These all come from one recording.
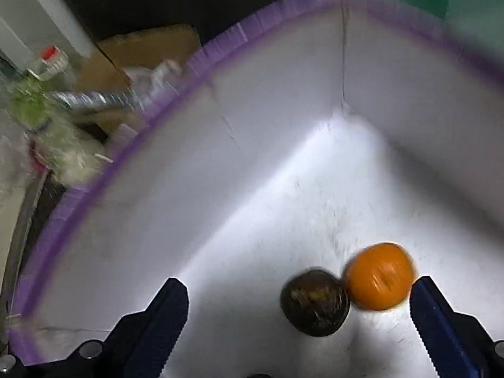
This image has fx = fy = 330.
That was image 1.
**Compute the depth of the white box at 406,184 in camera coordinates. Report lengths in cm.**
23

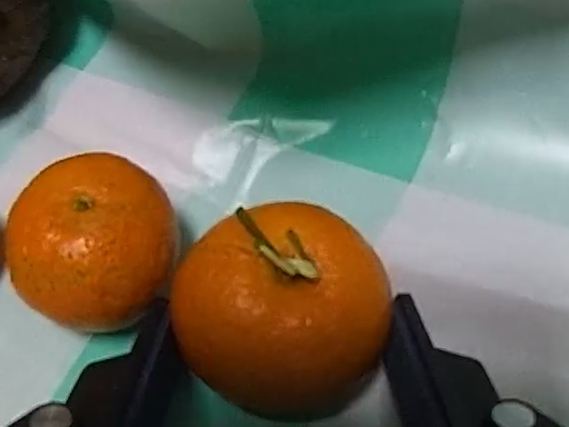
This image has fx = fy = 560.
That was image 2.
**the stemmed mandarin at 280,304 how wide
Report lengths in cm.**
4

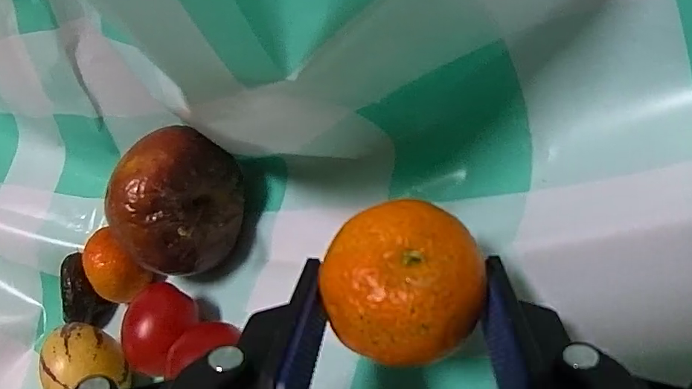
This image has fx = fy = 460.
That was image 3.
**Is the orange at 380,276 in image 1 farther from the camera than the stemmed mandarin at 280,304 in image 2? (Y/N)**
Y

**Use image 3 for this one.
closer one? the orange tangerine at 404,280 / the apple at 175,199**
orange tangerine

